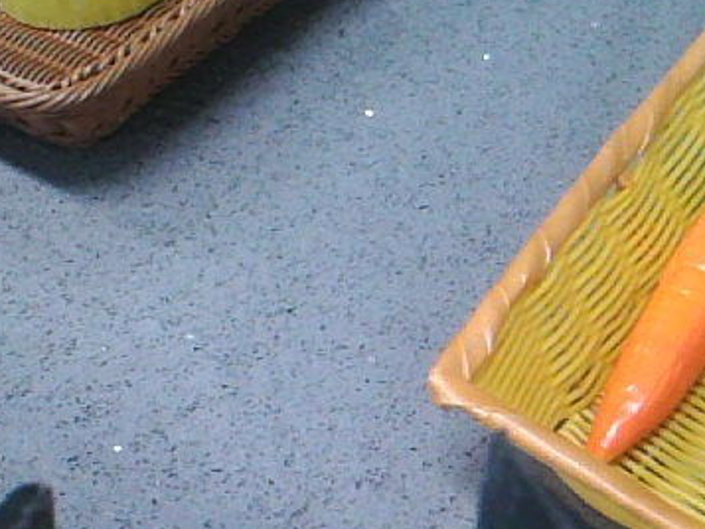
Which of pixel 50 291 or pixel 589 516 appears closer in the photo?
pixel 589 516

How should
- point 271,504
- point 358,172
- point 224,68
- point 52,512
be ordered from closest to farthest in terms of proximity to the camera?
point 52,512 → point 271,504 → point 358,172 → point 224,68

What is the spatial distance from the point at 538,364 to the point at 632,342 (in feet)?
0.150

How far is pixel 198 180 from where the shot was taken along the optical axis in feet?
1.625

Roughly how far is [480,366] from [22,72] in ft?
1.094

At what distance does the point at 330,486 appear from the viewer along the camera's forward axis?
37.7cm

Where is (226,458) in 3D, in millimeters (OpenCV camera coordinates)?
(-50, 78, 384)

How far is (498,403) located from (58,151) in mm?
296

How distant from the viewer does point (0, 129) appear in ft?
1.706

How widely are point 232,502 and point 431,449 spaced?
0.082 meters

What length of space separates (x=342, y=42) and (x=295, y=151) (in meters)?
0.101

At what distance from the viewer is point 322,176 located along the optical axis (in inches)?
19.69

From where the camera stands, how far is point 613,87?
21.87 inches

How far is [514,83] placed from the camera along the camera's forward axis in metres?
0.557

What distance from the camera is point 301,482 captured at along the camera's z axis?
0.378 m

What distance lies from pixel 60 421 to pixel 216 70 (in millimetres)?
247

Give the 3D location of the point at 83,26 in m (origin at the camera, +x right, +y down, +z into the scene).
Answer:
(-0.157, -0.139, 0.559)

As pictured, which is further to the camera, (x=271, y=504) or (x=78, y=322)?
(x=78, y=322)

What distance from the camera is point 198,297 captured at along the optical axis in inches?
17.38

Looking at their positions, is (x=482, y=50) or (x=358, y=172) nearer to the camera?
(x=358, y=172)

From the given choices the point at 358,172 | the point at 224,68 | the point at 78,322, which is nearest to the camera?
the point at 78,322

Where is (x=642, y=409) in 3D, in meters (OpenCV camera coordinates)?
(0.107, 0.054, 0.374)

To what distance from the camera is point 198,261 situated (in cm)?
45.7
